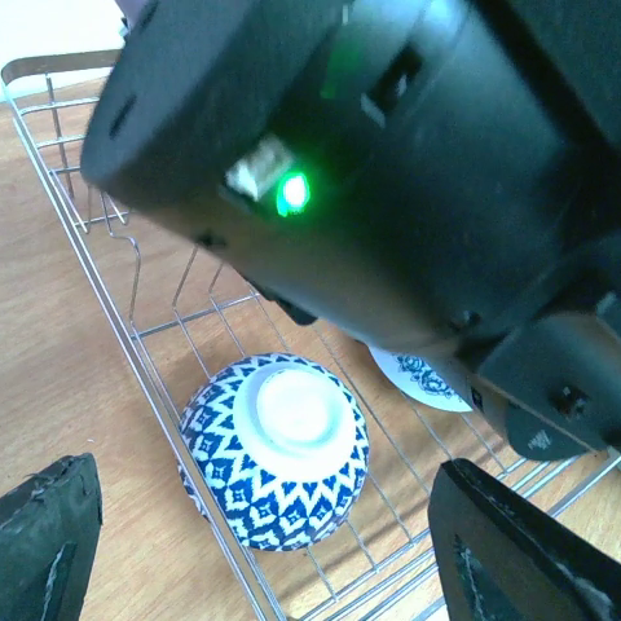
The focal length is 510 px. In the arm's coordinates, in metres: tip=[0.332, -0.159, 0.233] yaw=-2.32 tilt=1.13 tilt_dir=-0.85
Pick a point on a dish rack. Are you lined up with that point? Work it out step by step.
Dish rack: at (185, 317)
Going straight down, the gripper lands: below the image
Gap right in the image ≈ -0.017 m
Gap up in the image ≈ 0.199 m
Image right, in the arm's axes = (cos(yaw), sin(yaw)) = (cos(-2.32), sin(-2.32)) = (-0.681, -0.732)
Image up, in the arm's axes = (-sin(yaw), cos(yaw)) = (0.732, -0.681)
Move = gap right × image right + gap up × image up = -0.017 × (-0.681, -0.732) + 0.199 × (0.732, -0.681) = (0.157, -0.123) m
New position = tip + move = (0.332, -0.159) + (0.157, -0.123) = (0.489, -0.282) m
Distance to move = √(0.157² + (-0.123)²) = 0.199 m
Lined up (within 0.02 m)? 0.199 ≥ 0.02, so no
